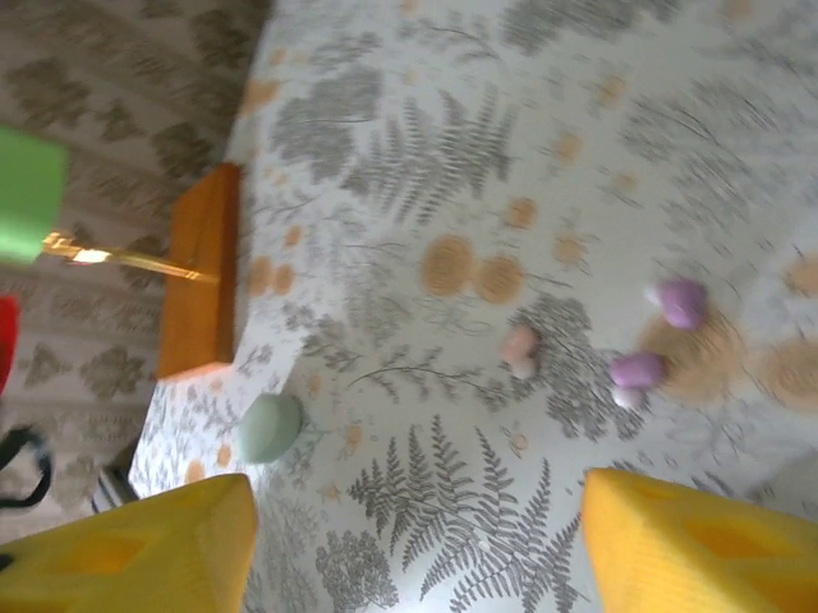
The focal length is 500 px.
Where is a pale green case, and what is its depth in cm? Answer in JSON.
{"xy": [270, 427], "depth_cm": 36.3}
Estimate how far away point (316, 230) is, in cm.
41.4
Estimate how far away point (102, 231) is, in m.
0.560
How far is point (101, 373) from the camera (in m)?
0.593
